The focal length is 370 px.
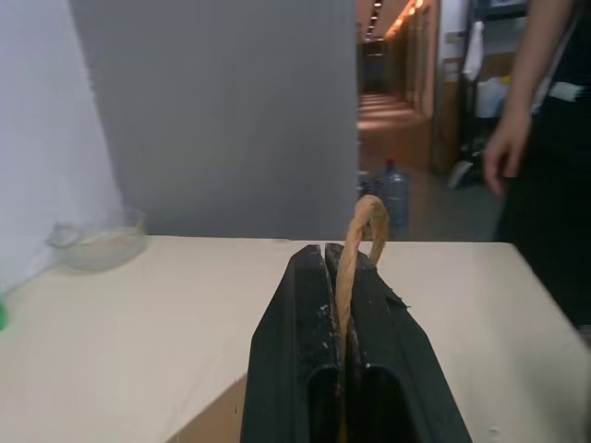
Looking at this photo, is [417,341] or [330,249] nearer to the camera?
[417,341]

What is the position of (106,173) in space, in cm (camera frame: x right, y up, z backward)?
(-41.2, 11.0, -79.0)

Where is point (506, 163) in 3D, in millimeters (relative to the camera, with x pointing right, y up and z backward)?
(409, 115, -697)

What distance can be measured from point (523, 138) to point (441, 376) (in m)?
0.74

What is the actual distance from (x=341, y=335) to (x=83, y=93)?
2.731 feet

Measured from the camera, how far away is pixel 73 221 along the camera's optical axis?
69.8cm

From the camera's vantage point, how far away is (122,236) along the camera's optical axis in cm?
63.8

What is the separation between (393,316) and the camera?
67 mm

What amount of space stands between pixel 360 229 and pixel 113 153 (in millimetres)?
850

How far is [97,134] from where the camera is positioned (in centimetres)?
76.1

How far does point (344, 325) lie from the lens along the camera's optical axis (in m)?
0.07

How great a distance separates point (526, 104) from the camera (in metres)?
0.65

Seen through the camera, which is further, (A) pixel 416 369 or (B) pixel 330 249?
(B) pixel 330 249

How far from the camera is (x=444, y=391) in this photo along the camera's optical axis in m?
0.06

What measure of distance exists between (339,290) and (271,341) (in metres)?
0.02

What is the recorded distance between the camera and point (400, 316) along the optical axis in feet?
0.22

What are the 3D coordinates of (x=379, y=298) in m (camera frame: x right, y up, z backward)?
(0.016, -0.015, -0.070)

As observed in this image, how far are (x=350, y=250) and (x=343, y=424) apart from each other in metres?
0.03

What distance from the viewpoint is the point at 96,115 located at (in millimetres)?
757
